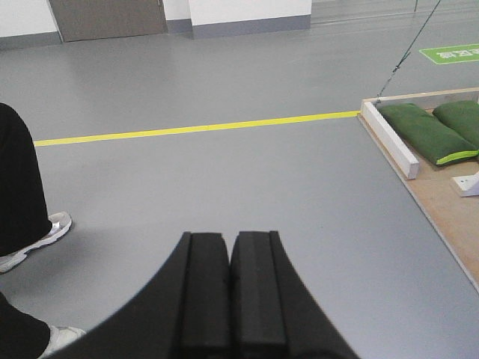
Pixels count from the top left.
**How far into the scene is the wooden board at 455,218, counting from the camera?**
Roughly 123.9 cm

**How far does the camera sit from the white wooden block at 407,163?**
Roughly 139.5 cm

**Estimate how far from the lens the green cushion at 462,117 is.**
Roughly 158.5 cm

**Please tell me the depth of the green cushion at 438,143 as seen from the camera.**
Roughly 144.4 cm

